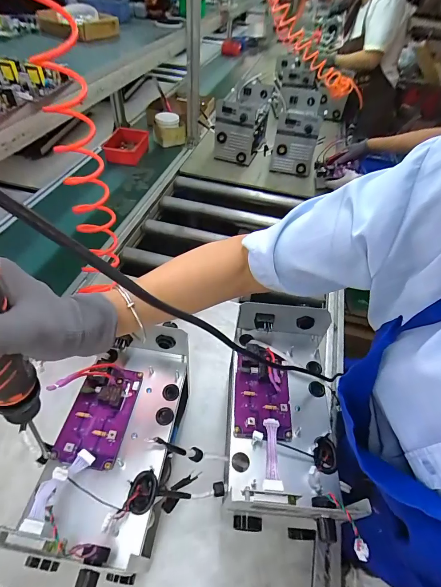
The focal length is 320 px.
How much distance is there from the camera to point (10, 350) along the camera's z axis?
200mm

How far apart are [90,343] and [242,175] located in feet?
3.608

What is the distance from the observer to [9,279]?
22.7 cm

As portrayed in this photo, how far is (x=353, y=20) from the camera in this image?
5.101ft

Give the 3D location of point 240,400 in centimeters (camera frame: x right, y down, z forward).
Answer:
(3.1, 16.1, 47.6)

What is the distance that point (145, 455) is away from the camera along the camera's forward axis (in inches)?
17.04

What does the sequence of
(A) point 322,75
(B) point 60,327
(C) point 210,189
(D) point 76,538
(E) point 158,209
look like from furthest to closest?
(A) point 322,75 → (C) point 210,189 → (E) point 158,209 → (D) point 76,538 → (B) point 60,327

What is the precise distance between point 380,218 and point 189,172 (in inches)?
42.79

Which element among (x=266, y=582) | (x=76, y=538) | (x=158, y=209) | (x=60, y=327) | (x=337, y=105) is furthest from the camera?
(x=337, y=105)

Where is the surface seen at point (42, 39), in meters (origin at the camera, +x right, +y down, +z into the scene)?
(-0.594, -0.849, 1.052)

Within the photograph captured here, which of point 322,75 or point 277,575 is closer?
point 277,575

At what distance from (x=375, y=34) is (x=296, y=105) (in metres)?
0.598

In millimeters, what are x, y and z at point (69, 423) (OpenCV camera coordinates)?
(-210, 181, 437)

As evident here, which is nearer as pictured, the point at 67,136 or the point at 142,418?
the point at 142,418

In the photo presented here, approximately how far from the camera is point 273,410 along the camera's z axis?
1.522ft

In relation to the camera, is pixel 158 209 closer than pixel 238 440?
No

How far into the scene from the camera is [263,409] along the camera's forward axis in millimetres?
466

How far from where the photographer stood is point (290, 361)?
20.78 inches

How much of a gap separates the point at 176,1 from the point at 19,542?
4.960 ft

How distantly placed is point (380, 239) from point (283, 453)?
336 millimetres

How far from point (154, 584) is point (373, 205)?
0.563 meters

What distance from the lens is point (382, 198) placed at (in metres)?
0.243

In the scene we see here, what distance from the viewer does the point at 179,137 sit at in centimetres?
133.6
